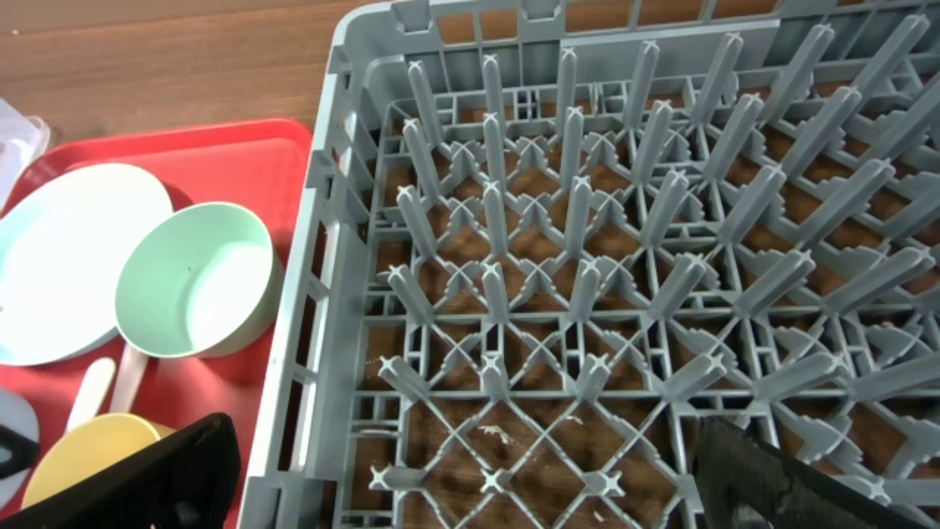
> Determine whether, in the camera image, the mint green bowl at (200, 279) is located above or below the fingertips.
above
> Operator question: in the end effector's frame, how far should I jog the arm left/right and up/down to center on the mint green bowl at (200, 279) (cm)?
21 to the left and 10 down
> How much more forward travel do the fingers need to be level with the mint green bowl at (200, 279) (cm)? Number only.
26
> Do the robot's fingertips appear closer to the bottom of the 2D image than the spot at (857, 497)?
no
